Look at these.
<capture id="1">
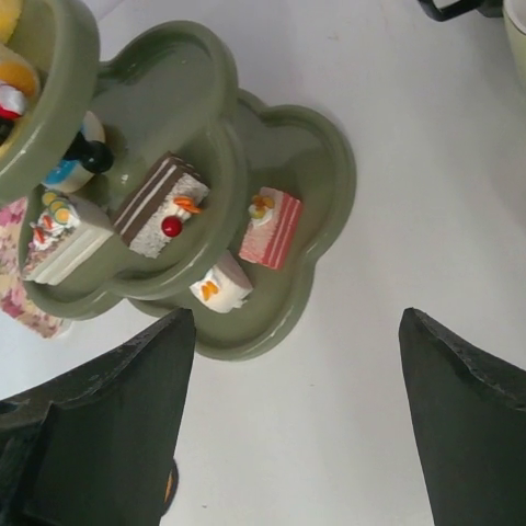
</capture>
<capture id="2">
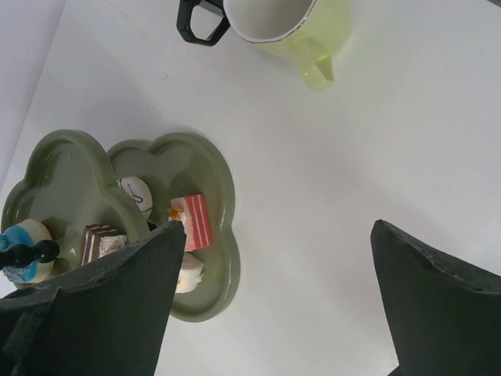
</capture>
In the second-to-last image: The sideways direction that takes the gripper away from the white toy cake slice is right.
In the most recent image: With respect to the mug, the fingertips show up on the left side of the frame.
